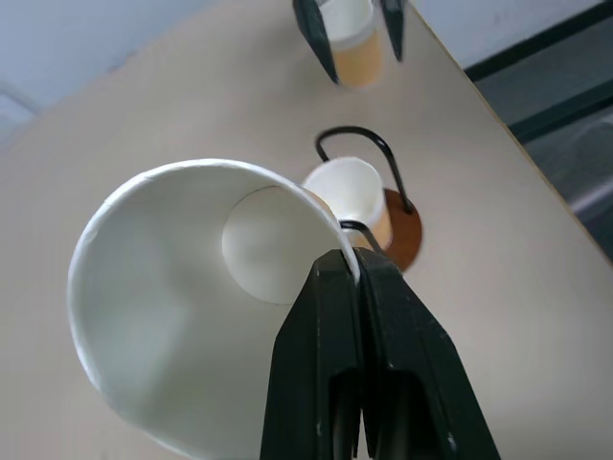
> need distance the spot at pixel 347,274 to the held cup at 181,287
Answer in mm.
75 millimetres.
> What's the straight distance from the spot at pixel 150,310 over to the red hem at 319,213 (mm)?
I don't see the red hem anywhere in the frame.
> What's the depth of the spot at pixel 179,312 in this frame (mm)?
126 millimetres.
